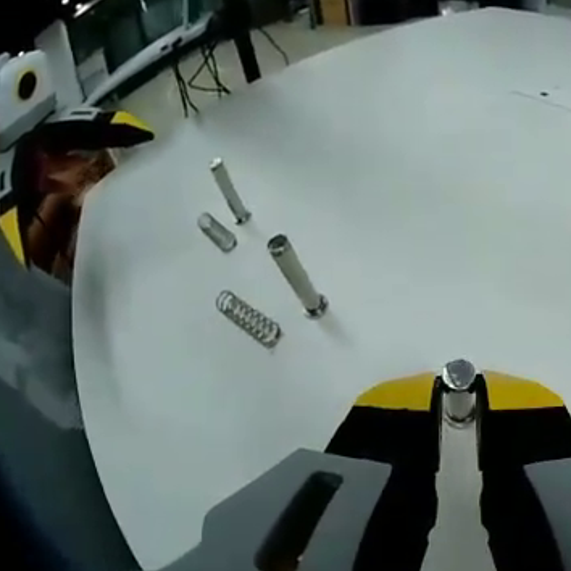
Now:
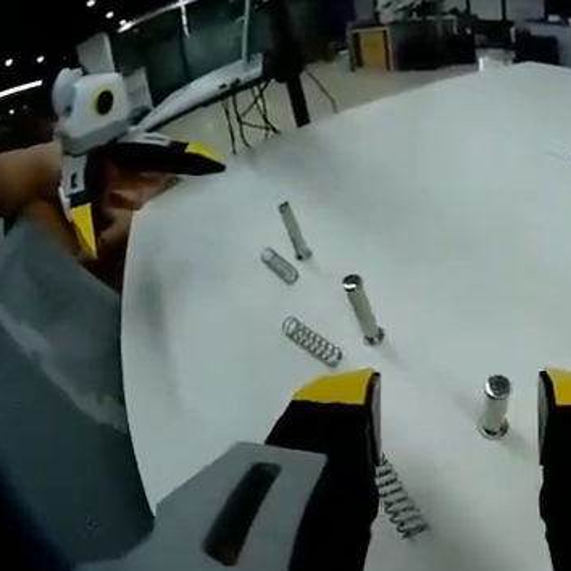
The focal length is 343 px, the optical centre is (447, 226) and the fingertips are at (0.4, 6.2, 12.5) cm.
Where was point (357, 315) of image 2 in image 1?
[290, 283]
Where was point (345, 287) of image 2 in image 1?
[272, 251]
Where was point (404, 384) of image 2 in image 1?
[348, 363]
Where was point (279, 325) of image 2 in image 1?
[214, 301]
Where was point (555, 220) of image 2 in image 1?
[523, 162]
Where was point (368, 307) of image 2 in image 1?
[302, 272]
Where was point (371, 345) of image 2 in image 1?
[314, 318]
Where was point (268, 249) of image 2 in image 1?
[206, 215]
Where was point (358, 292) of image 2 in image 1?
[287, 256]
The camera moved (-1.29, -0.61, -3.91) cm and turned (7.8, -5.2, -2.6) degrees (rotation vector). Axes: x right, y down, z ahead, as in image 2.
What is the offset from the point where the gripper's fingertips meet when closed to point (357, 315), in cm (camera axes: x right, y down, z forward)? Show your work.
Same point in image 1: (290, 283)
Lens distortion: too large to triangulate
Estimated depth ≈ 21.2 cm
Right of the camera ≈ -5.9 cm
Down from the camera ≈ 5.8 cm
From the fingertips = (right, down, depth) - fingertips = (-5.9, 5.8, 21.2) - (0.4, 6.2, 12.5) = (-6.3, -0.4, 8.7) cm
Would closing now pinch that exact spot? no
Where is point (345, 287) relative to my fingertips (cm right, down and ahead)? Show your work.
Same point in image 1: (272, 251)
Lens distortion: too large to triangulate
Estimated depth ≈ 19.6 cm
Right of the camera ≈ -6.1 cm
Down from the camera ≈ 3.7 cm
From the fingertips = (right, down, depth) - fingertips = (-6.1, 3.7, 19.6) - (0.4, 6.2, 12.5) = (-6.5, -2.5, 7.1) cm
Would closing now pinch that exact spot? no
